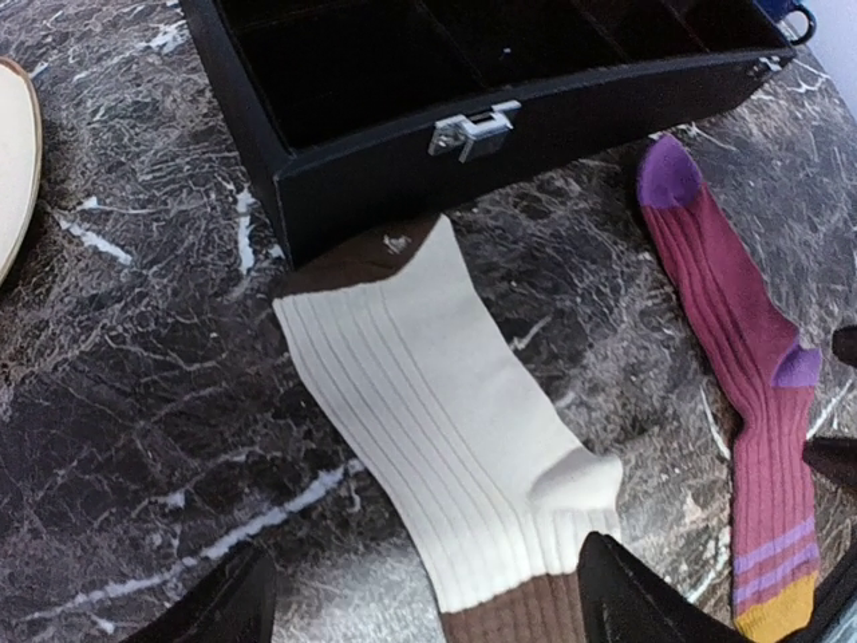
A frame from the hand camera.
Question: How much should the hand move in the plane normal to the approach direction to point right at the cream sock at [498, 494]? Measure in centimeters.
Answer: right 3.0 centimeters; down 4.9 centimeters

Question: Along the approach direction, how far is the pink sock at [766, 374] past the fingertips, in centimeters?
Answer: about 12.0 centimeters

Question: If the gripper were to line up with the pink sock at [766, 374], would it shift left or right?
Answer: right

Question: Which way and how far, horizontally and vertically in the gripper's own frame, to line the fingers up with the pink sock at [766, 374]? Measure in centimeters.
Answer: right 20.0 centimeters; down 2.9 centimeters

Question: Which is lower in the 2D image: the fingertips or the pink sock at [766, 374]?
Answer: the fingertips

